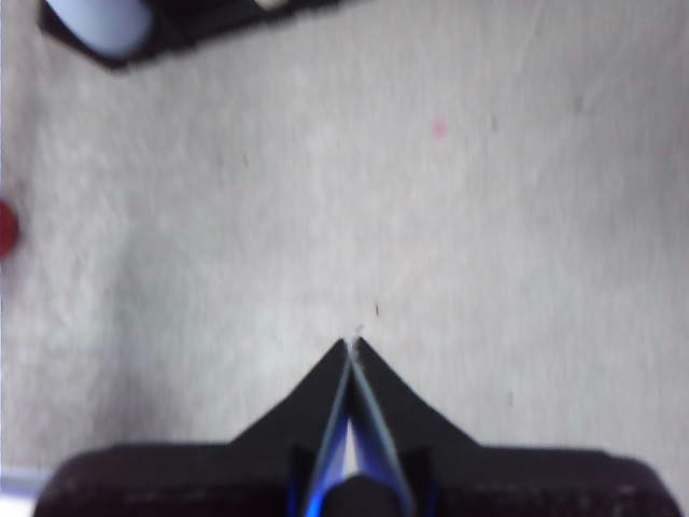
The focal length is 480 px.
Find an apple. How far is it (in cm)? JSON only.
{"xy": [5, 228], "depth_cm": 47.3}
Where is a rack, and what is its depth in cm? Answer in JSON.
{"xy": [206, 26], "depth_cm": 41.1}
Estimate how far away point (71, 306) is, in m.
0.449
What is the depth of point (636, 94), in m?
0.306
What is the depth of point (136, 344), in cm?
41.8
